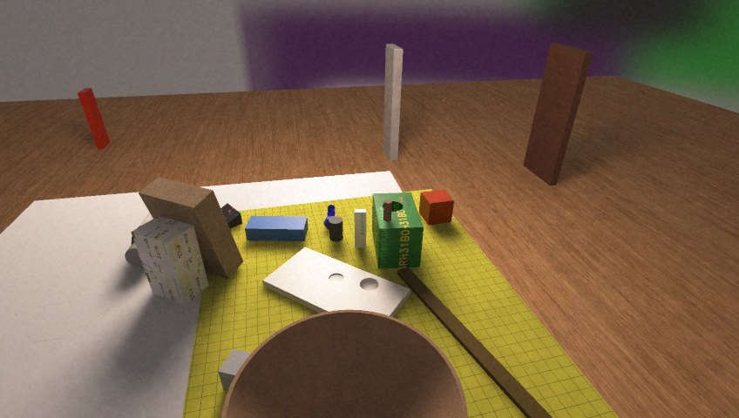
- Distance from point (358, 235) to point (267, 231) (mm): 133 mm
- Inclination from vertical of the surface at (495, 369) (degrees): 89 degrees
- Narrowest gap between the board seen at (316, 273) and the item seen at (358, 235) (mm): 44 mm
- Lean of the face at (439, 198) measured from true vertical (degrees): 88 degrees
